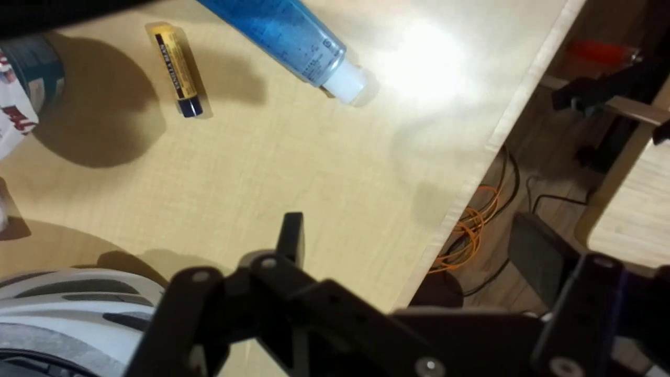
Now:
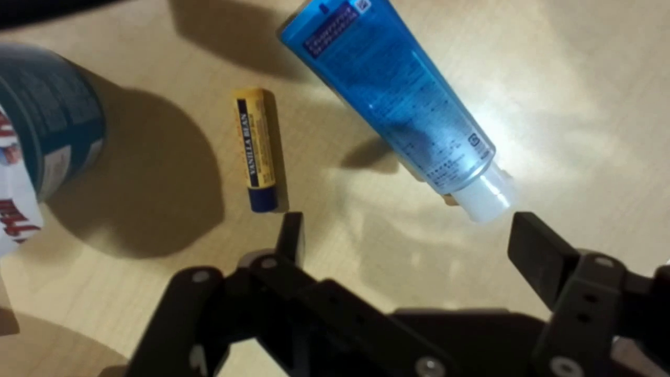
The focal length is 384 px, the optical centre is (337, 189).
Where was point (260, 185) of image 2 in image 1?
[185, 96]
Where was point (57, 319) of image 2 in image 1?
[58, 221]
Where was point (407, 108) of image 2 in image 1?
[276, 26]
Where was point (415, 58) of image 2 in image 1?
out of view
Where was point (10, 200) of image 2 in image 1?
[14, 106]
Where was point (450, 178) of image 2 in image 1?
[317, 73]
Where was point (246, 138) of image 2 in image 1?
[167, 62]
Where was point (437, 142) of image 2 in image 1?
[302, 47]
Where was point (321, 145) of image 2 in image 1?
[225, 63]
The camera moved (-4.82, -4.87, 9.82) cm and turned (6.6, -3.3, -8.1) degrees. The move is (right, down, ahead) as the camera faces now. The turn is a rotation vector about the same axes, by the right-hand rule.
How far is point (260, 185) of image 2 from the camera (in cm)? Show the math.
In image 1: (185, 96)
Lens distortion: small
Without the rotation = (185, 96) rotated by (-6.6, 3.3, 8.1) degrees = (224, 125)
Disparity in y = 125 - 185 = -60 px
Pixels from centre = 125 - 189 = -64 px
Depth = (focal length * move down - pixels from centre * move ahead) / disparity = (384 * (-4.87) - (-64) * 9.82) / (-60) = (-1870.08 - (-628.48)) / (-60) = -1241.6 / (-60) = 20.7 cm
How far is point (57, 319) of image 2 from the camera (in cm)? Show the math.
In image 1: (58, 221)
Lens distortion: small
Without the rotation = (58, 221) rotated by (-6.6, 3.3, 8.1) degrees = (83, 227)
Disparity in y = 227 - 319 = -92 px
Pixels from centre = 227 - 189 = 38 px
Depth = (focal length * move down - pixels from centre * move ahead) / disparity = (384 * (-4.87) - 38 * 9.82) / (-92) = (-1870.08 - 373.16) / (-92) = -2243.24 / (-92) = 24.4 cm
